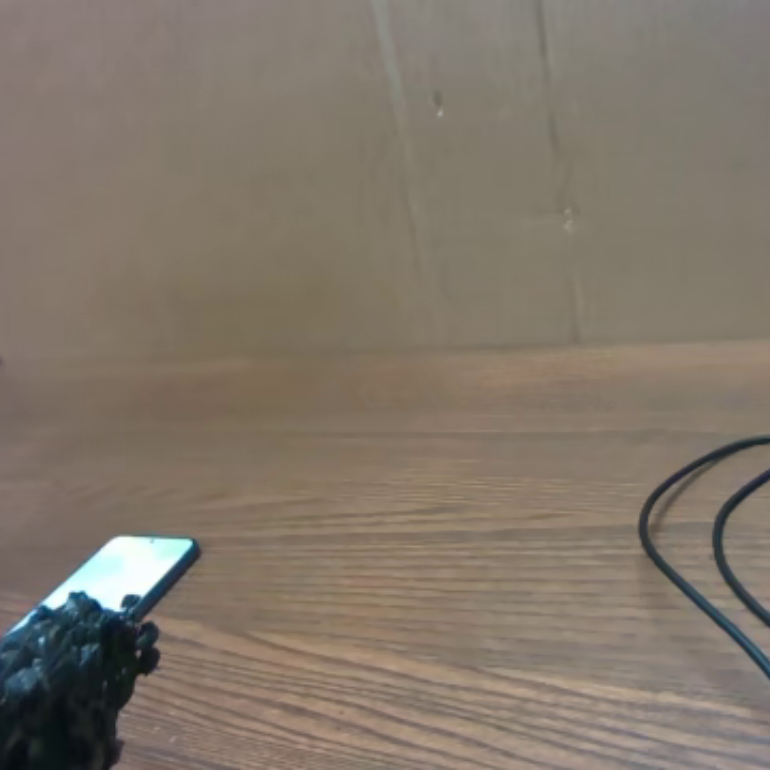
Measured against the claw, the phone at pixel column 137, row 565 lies left.
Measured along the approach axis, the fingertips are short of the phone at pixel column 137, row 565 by 280 millimetres.
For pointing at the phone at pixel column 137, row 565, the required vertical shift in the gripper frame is down.
